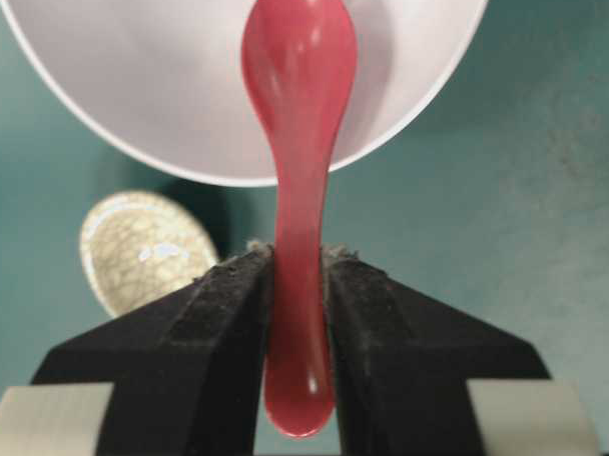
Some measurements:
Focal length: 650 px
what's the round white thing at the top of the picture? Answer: it looks like a white bowl or plate.
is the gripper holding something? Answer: yes, the gripper has something held between its fingers.
quick check: the point at (x=209, y=385) or the spoon at (x=297, y=185) closer to cam? Answer: The point at (x=209, y=385).
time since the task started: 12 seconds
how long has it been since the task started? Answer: 12 seconds
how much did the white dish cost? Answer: i can't tell the price of the white dish from a photo.
